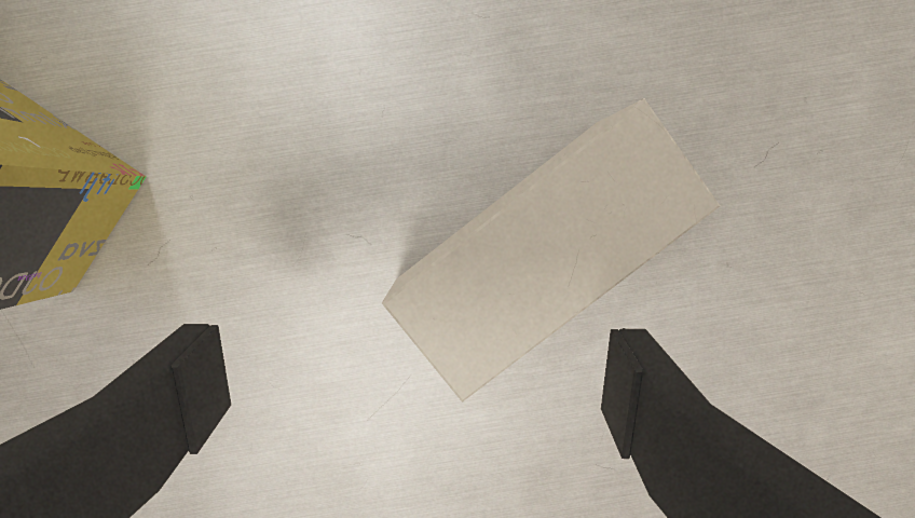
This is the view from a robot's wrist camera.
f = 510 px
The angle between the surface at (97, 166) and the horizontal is 90°.
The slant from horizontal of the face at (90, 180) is 90°.
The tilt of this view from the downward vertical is 7°.
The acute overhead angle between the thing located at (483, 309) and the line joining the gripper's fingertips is 39°.
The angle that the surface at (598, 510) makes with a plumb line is 90°.
